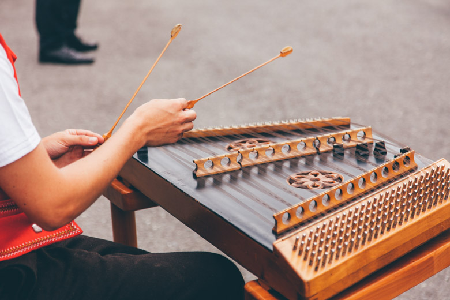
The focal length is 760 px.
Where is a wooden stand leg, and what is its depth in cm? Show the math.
Location: (123, 226)
Edge pixels: (111, 202), (132, 246)
Size in pixels = sqrt((132 - 111)**2 + (246 - 202)**2) = 49 px
Real size ~ 10.2 cm
Distance from the camera = focal length * real size / size in pixels = 760 * 10.2 / 49 = 158.2 cm
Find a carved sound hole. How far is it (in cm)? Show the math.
Location: (315, 179)
Edge pixels: (287, 180), (343, 179)
Size in pixels = sqrt((343 - 287)**2 + (180 - 179)**2) = 56 px
Real size ~ 9.2 cm
Distance from the camera = focal length * real size / size in pixels = 760 * 9.2 / 56 = 124.9 cm
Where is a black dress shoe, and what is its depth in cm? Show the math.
Location: (64, 56)
Edge pixels: (39, 55), (93, 58)
Size in pixels = sqrt((93 - 39)**2 + (58 - 55)**2) = 54 px
Real size ~ 25.8 cm
Distance from the camera = focal length * real size / size in pixels = 760 * 25.8 / 54 = 363.1 cm
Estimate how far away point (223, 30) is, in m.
4.261
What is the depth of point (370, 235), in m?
1.104
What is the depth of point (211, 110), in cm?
307.7
